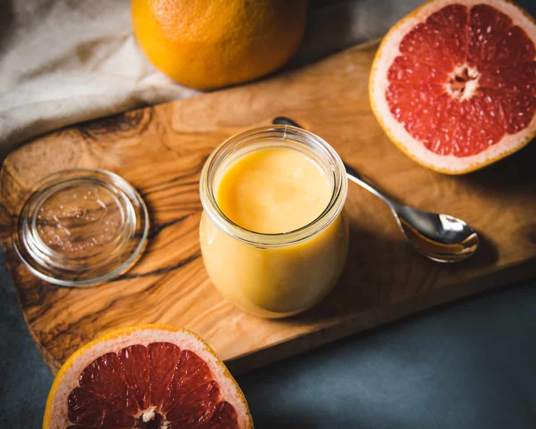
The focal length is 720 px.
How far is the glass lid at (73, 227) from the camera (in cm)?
41.4
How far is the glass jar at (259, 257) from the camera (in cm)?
34.3
